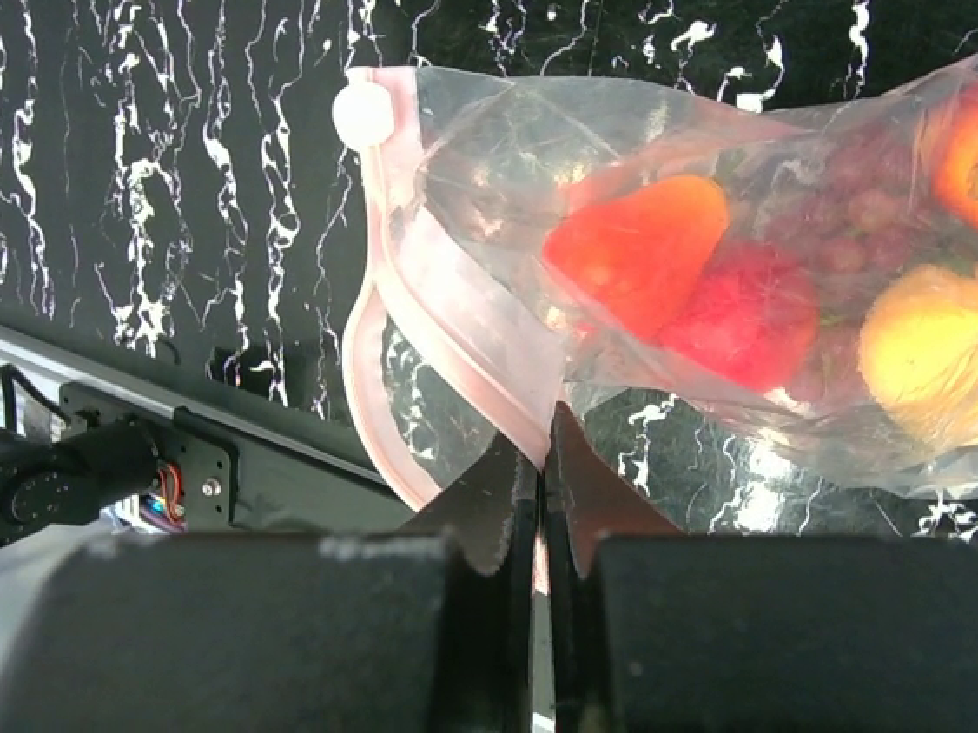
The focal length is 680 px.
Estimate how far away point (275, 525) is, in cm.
53.5
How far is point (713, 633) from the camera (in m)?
0.031
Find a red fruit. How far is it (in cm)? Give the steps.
Pixel: (747, 323)
Endpoints: (719, 372), (779, 251)
Size in pixels = √((779 − 719)² + (372 − 251)²) = 135 px
Actual size ≈ 6.9 cm
Distance from the camera = focal length × actual size ÷ size in pixels = 680 × 6.9 ÷ 135 = 34.8 cm
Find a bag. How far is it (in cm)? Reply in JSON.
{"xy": [860, 280], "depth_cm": 33.5}
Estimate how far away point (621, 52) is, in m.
0.368
